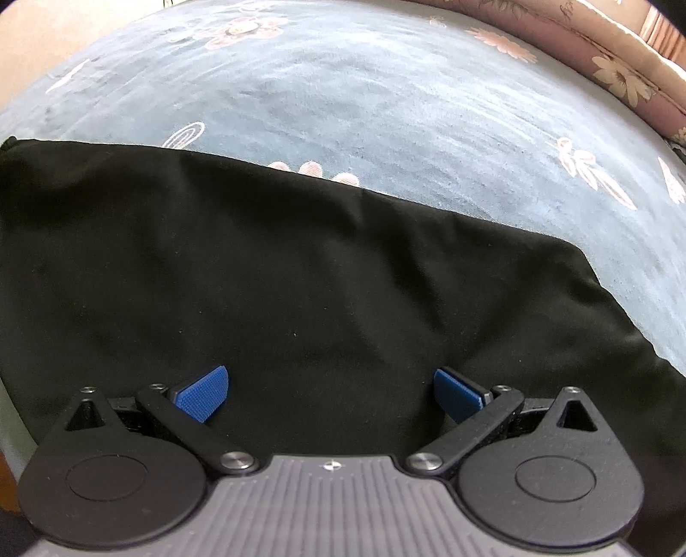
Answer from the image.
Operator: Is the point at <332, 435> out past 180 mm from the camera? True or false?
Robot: False.
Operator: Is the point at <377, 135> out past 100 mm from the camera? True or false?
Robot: True.
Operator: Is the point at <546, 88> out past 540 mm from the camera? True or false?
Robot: False.
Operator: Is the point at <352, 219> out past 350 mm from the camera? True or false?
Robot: False.
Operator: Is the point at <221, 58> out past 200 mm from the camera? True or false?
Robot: True.
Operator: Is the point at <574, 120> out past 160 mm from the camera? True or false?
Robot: True.
